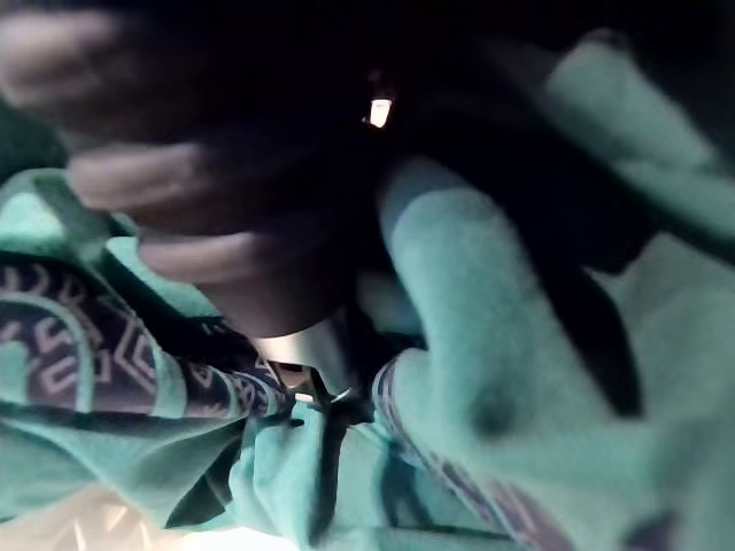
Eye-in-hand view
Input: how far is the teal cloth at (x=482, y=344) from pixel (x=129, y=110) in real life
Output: I'd say 5.2 centimetres.
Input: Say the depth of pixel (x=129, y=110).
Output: Looks like 4.1 centimetres.
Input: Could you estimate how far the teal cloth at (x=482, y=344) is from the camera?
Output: Looks like 4.4 centimetres.
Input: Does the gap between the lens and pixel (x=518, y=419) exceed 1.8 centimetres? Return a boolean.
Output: True
